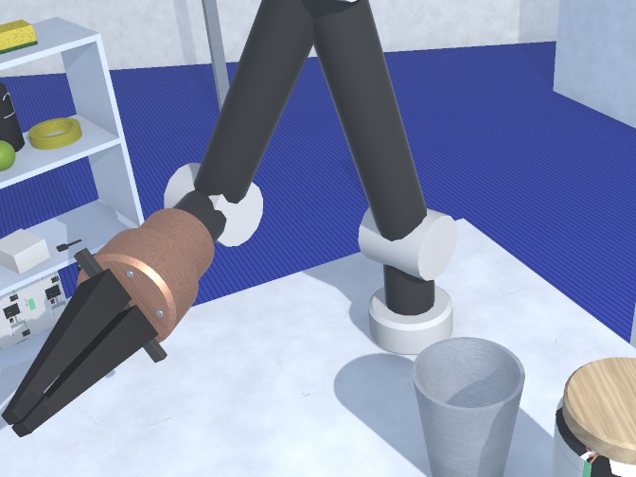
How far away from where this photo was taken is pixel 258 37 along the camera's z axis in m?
0.548

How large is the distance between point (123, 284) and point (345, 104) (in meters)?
0.202

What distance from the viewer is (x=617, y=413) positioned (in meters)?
0.452

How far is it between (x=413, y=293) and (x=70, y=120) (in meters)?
1.132

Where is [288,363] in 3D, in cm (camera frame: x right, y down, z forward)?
(-2.7, 11.4, 73.0)

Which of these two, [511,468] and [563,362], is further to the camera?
[563,362]

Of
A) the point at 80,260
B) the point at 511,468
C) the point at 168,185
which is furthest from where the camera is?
the point at 168,185

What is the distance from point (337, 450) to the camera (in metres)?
0.636

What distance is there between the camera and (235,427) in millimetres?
667

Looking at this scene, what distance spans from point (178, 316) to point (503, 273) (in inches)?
15.41

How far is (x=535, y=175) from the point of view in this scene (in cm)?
263.2

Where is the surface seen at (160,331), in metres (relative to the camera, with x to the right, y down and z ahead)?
(-0.109, 0.065, 0.555)

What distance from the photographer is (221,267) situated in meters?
2.331

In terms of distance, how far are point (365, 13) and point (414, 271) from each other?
0.754ft

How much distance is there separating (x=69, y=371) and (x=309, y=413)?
244 mm

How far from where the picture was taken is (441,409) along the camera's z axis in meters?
0.534

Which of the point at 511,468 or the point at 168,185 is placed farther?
the point at 168,185

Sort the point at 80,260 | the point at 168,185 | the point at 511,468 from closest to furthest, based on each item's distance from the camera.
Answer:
the point at 80,260, the point at 511,468, the point at 168,185

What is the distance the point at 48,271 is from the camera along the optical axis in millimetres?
1591

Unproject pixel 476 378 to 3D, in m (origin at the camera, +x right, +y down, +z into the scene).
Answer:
(0.117, 0.103, 0.598)

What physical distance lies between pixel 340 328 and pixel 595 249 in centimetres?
165.1

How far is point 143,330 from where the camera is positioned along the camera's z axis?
0.538 metres
